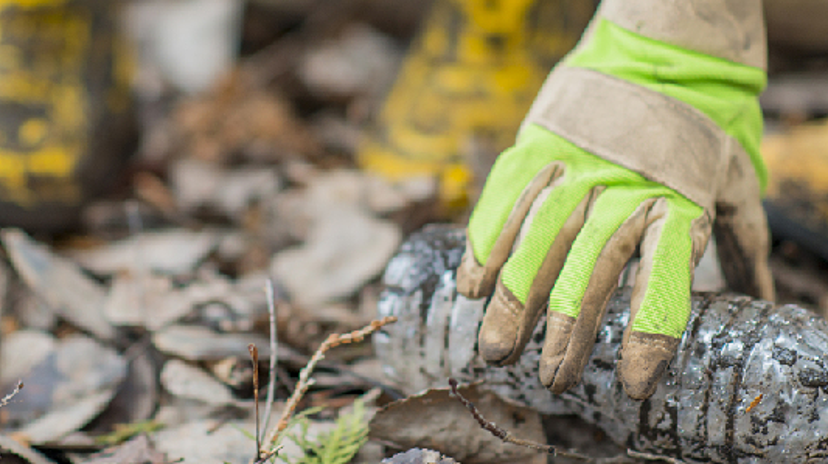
Next: overall length of the glove finger at (591,283). Give it in inches.
Answer: approximately 3 inches
I'm wondering whether the glove finger at (591,283) is less wide than 2.1 inches.
Answer: yep
What is the depth value of the work glove in inches?
Answer: approximately 17 inches
Find the depth of the glove finger at (591,283). Give it in inches.
Answer: approximately 16 inches
